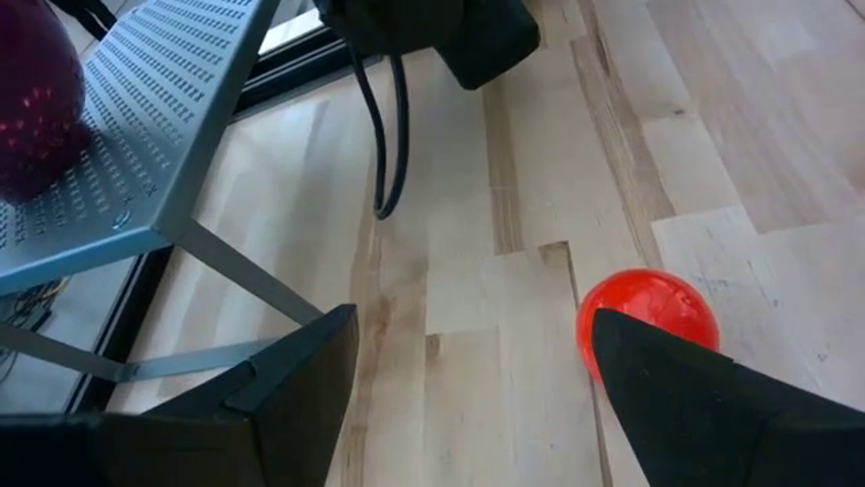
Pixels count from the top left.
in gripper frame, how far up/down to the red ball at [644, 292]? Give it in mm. down by 22 millimeters
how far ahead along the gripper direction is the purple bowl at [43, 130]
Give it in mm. 133 millimeters
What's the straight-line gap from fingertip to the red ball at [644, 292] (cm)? 9.9 centimeters
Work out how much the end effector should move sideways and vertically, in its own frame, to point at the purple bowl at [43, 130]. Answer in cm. left by 21.3 centimeters, then up by 3.6 centimeters
